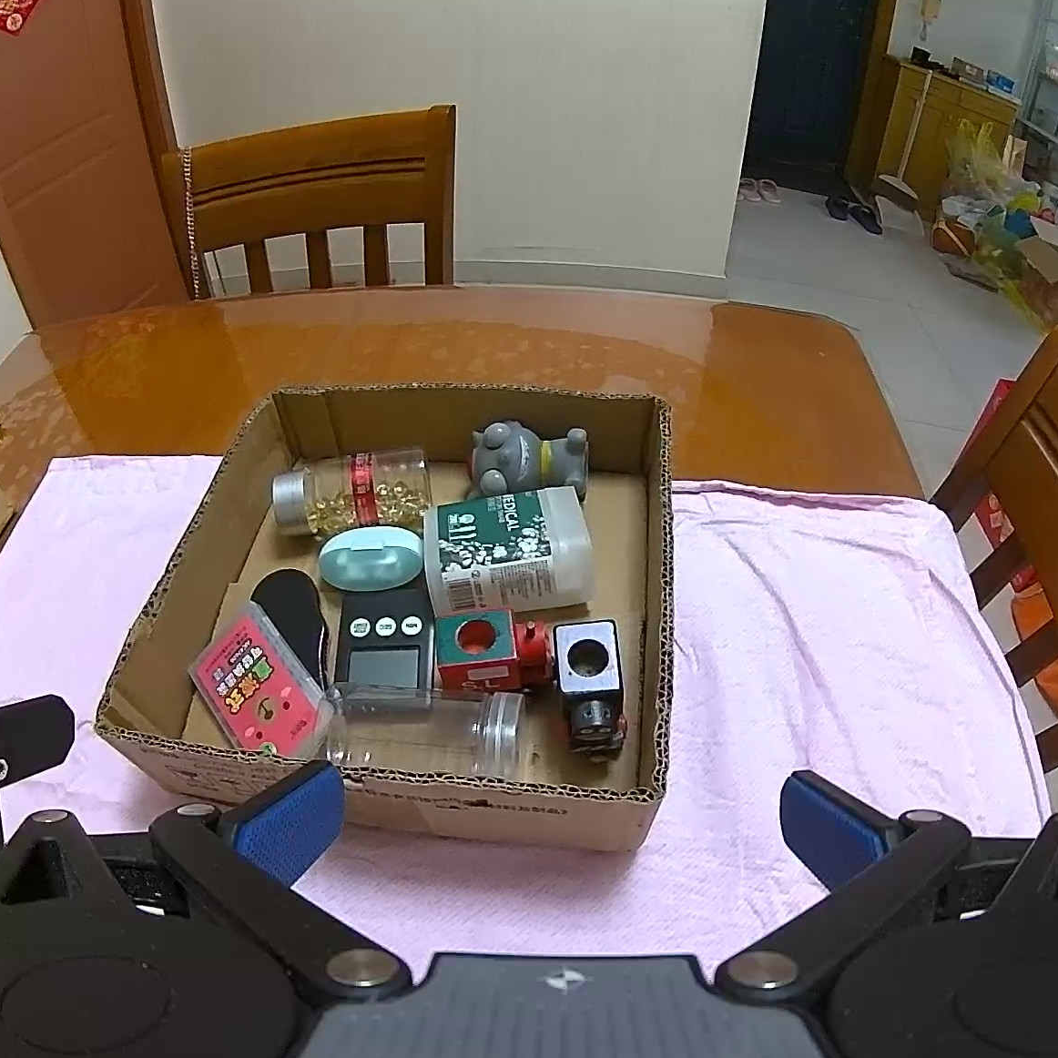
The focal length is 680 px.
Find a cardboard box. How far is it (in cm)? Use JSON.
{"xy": [155, 719], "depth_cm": 29.8}
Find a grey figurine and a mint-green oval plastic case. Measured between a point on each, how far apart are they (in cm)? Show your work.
Grey figurine: pixel (508, 460), depth ≈ 38.4 cm
Mint-green oval plastic case: pixel (361, 559), depth ≈ 35.4 cm
Gap across the image ≈ 9.7 cm
Depth gap = 38.4 − 35.4 = 3.0 cm
Distance = √(gap across the image² + depth gap²) = √(9.7² + 3.0²) = 10.2 cm
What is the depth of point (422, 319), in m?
0.571
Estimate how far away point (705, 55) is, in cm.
139.2
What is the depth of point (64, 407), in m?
0.507
